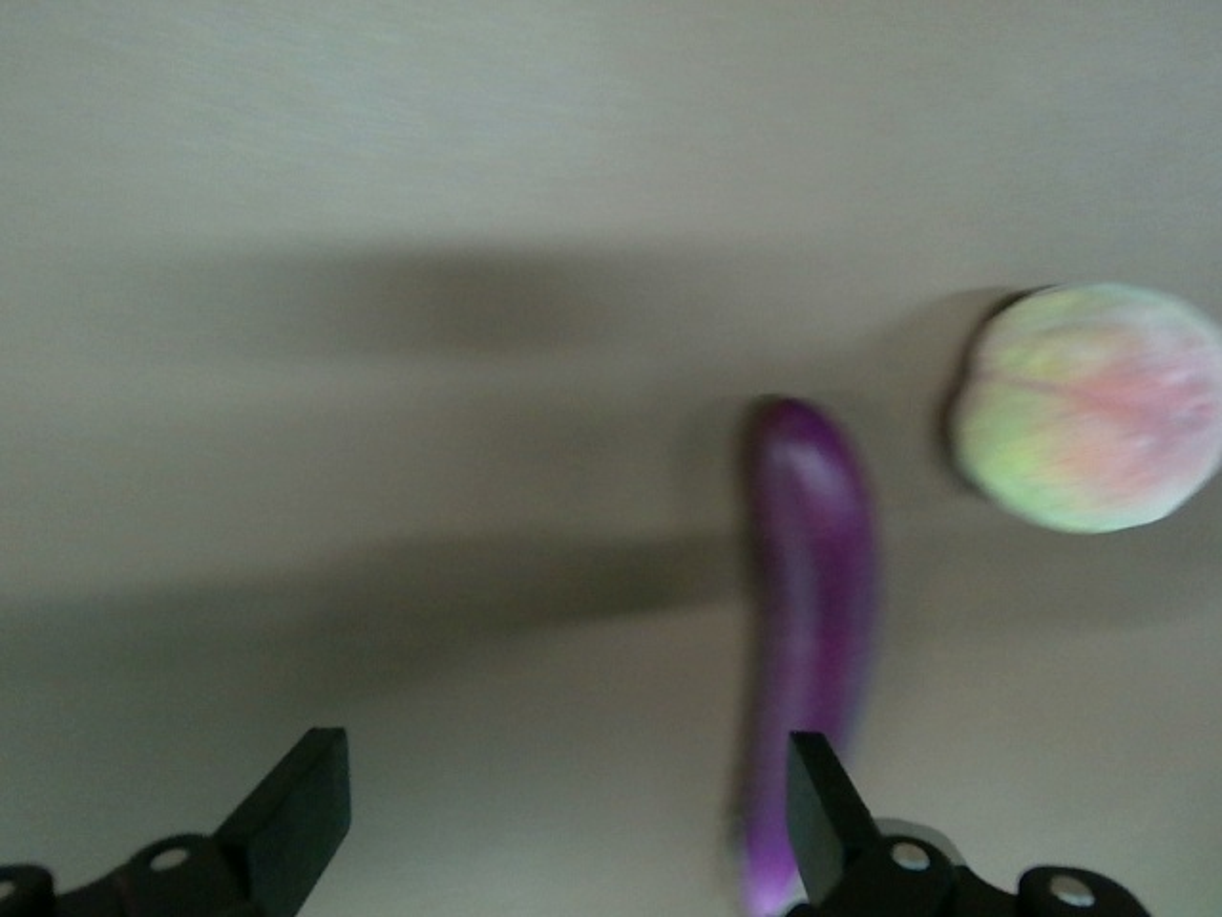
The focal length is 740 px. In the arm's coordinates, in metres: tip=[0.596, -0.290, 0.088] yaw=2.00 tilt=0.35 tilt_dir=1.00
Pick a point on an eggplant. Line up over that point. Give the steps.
Eggplant: pixel (812, 612)
Spot straight below the gripper: (531, 554)
Gap right in the picture ≈ 0.086 m
Gap up in the picture ≈ -0.014 m
Picture right, in the arm's axes = (cos(yaw), sin(yaw)) = (cos(2.00), sin(2.00)) = (-0.416, 0.909)
Picture up, in the arm's axes = (-sin(yaw), cos(yaw)) = (-0.909, -0.416)
Move = gap right · picture right + gap up · picture up = 0.086 · (-0.416, 0.909) + (-0.014) · (-0.909, -0.416) = (-0.023, 0.084) m
New position = tip + move = (0.596, -0.290) + (-0.023, 0.084) = (0.573, -0.206) m
Distance to move = √((-0.023)² + 0.084²) = 0.087 m
Lined up already (within 0.02 m)? 0.087 ≥ 0.02, so no
